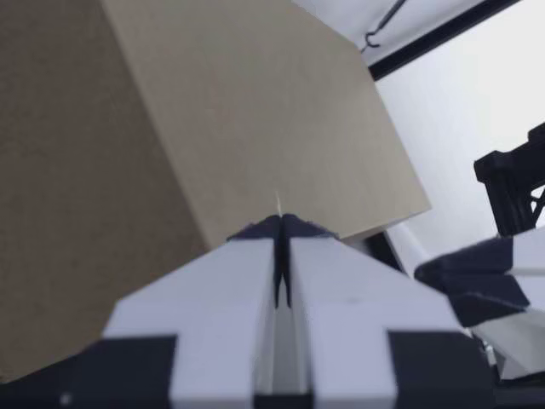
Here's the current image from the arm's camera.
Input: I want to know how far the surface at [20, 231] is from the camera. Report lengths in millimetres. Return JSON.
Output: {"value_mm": 212}
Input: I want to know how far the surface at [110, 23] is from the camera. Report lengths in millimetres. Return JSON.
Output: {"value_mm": 184}
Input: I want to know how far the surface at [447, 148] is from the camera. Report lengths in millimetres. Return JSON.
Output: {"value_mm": 770}
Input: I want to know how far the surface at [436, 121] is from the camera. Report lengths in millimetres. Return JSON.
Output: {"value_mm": 754}
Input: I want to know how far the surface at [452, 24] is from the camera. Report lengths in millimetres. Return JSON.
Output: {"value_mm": 677}
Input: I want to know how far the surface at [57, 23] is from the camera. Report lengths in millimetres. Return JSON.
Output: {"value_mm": 192}
